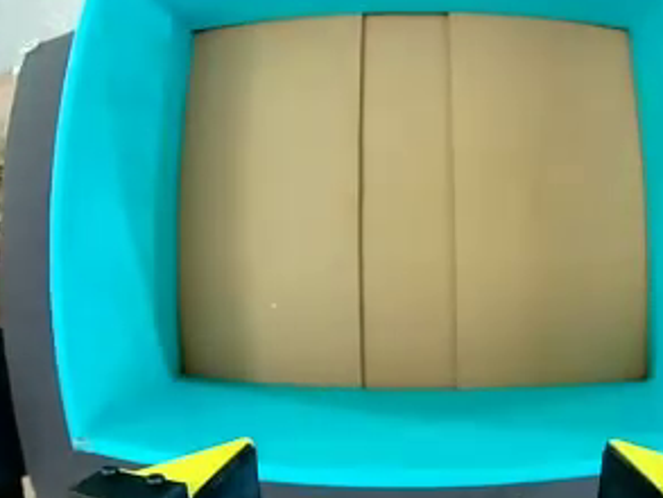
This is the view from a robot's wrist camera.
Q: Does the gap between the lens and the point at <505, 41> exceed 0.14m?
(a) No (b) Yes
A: (b)
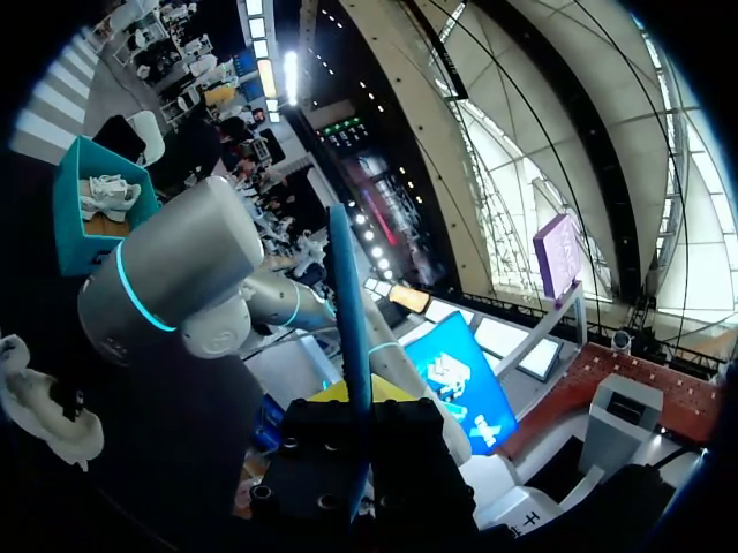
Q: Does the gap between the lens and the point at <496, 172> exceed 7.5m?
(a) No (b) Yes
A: (a)
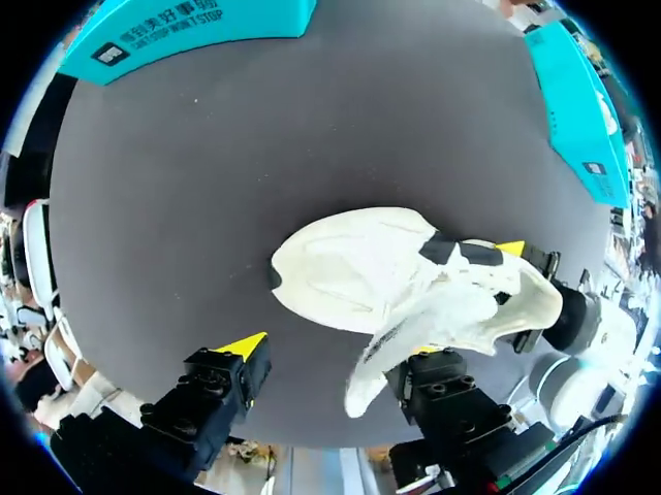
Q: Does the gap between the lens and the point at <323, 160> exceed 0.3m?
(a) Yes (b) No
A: (b)
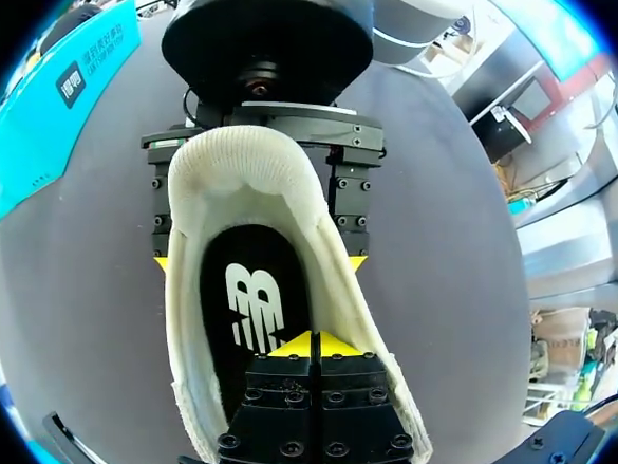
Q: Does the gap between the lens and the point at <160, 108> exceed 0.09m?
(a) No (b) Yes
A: (b)
